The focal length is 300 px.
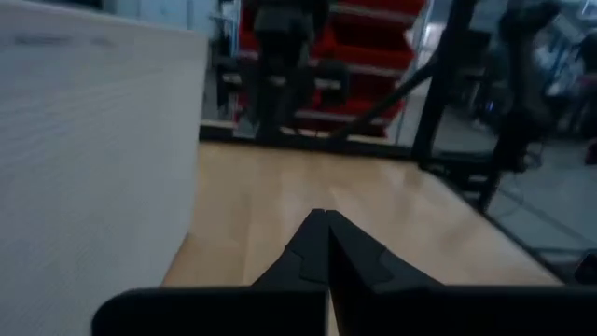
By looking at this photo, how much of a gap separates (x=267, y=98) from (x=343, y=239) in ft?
1.08

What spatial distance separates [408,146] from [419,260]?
1.353 ft

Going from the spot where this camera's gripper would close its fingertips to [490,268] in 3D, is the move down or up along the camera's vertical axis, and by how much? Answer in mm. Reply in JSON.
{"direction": "down", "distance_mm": 100}

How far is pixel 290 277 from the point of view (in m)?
0.06

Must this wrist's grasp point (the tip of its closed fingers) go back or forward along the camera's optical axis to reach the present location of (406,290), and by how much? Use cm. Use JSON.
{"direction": "back", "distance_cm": 6.3}

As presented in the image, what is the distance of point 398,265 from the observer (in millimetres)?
66

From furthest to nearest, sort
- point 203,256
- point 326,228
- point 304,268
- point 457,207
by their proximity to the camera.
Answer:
point 457,207 > point 203,256 > point 326,228 > point 304,268

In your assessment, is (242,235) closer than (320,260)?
No

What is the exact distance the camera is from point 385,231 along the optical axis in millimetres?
419

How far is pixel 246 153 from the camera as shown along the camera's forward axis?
0.62 m

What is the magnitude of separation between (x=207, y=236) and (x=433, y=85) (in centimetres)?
55.8

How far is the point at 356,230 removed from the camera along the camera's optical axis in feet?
0.28

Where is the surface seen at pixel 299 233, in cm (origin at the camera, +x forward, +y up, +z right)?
(8.4, -1.7, 0.0)

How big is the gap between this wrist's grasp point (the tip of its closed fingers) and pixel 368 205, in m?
0.39

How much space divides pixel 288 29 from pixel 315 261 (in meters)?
0.36

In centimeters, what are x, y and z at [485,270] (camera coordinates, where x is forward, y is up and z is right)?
(36.9, -12.0, 22.8)

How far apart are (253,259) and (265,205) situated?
0.12 metres

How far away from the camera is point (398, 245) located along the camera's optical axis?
0.40m

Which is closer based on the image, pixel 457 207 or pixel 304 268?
pixel 304 268

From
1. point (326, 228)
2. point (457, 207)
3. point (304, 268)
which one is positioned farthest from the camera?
point (457, 207)

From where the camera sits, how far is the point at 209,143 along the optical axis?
0.65m

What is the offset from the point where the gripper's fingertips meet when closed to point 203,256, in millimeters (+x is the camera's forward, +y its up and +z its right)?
(215, -70, -114)

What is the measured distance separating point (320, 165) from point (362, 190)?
120mm

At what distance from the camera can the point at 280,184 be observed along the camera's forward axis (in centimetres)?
51.3

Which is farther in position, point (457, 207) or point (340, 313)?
point (457, 207)

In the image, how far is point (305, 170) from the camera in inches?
23.16

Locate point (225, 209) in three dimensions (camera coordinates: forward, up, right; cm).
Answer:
(41.6, -5.0, -10.4)
